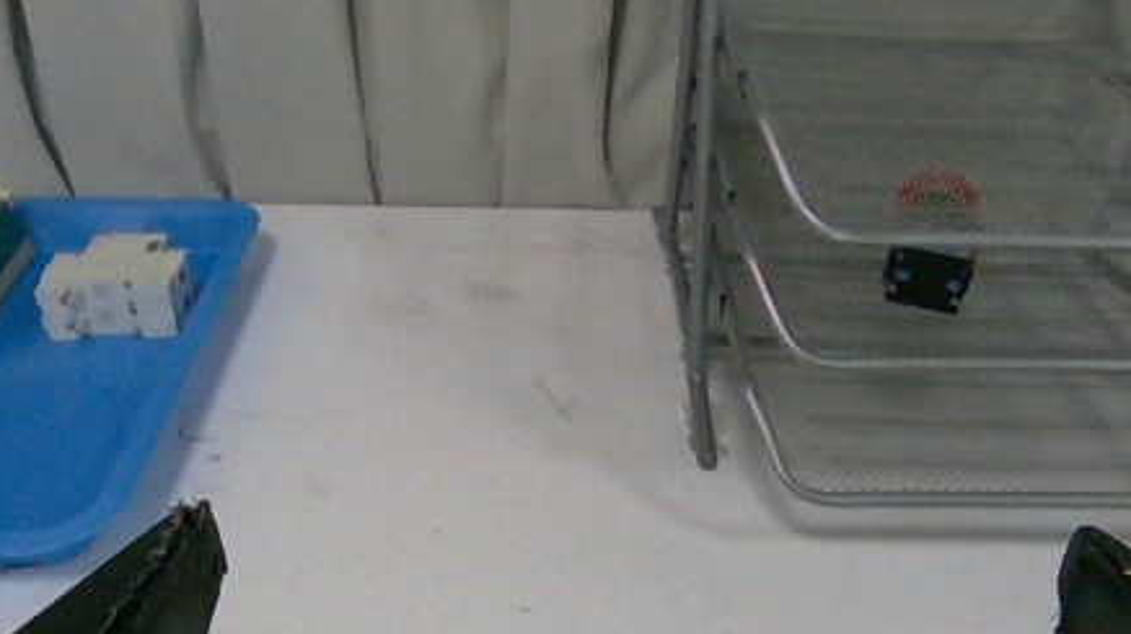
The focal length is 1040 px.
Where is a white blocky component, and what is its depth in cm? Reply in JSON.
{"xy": [130, 285], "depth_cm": 59.0}
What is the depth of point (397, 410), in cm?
54.3
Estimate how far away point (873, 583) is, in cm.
44.4
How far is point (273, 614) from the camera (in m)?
0.425
